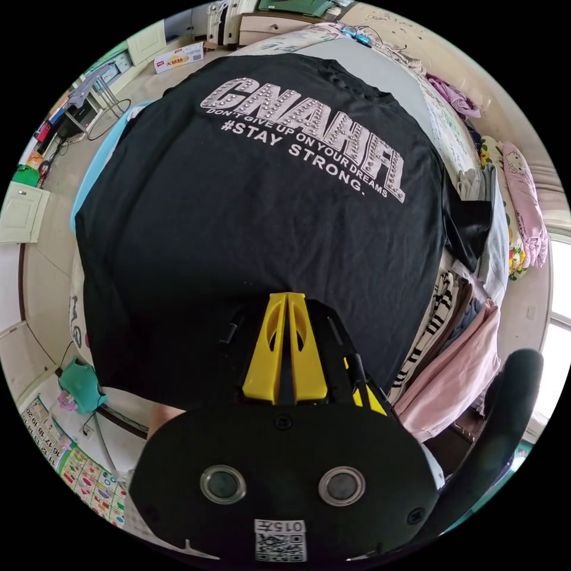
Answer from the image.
the surface at (297, 245) z distance from camera	15.9 cm
estimated depth of the surface at (301, 262)	16.2 cm
distance the surface at (301, 262) to the surface at (286, 175)	9.2 cm
Euclidean distance the surface at (394, 245) to the surface at (284, 147)	17.9 cm
